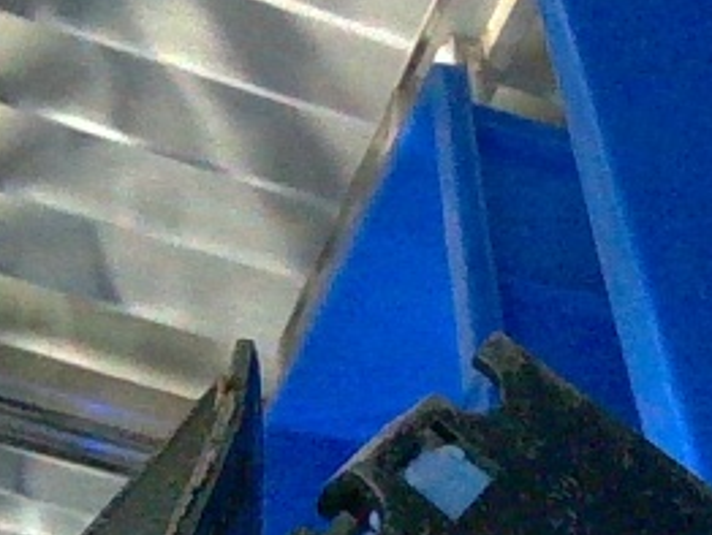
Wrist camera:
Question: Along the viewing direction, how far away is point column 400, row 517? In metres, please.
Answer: From where the picture was taken, point column 400, row 517 is about 0.077 m away.

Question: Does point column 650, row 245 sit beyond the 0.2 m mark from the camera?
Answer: Yes

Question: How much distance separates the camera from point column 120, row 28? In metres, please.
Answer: From where the picture was taken, point column 120, row 28 is about 1.151 m away.

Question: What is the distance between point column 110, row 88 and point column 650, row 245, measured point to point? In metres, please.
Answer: In the real scene, point column 110, row 88 and point column 650, row 245 are separated by 0.978 m, point to point.

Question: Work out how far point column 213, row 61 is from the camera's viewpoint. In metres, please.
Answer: From the viewpoint of this photo, point column 213, row 61 is 1.171 m away.

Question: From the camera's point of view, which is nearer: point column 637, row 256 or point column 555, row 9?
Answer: Between point column 637, row 256 and point column 555, row 9, the one more in the foreground is point column 637, row 256.

